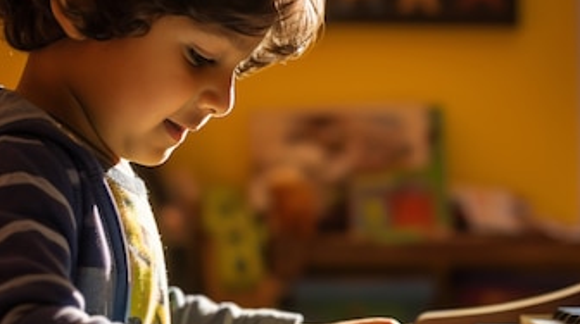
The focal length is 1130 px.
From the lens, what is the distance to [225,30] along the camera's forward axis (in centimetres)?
113

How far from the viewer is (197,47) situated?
3.69 feet

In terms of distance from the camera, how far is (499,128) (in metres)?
4.17

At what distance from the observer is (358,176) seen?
13.1ft

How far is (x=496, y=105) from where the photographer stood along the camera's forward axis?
4170mm

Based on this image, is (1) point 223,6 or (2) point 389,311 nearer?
(1) point 223,6

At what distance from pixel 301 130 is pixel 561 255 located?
1.03m

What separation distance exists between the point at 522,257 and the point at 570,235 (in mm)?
254

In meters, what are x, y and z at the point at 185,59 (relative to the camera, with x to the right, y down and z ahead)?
(-0.10, -0.10, 1.12)

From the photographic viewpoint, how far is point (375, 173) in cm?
401

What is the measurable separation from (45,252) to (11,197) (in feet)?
0.22

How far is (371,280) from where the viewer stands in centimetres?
386

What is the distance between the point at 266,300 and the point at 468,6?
133 cm

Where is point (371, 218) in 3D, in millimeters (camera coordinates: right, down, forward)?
(287, 196, 3943)

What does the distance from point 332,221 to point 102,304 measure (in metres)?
2.97

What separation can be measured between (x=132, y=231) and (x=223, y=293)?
256 centimetres

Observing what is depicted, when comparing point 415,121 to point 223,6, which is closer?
point 223,6

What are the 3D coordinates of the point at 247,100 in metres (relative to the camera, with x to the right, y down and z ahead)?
(-0.15, -0.22, 4.16)

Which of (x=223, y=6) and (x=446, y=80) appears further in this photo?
(x=446, y=80)

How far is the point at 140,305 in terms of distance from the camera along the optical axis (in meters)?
1.18

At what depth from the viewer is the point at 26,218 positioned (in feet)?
3.03
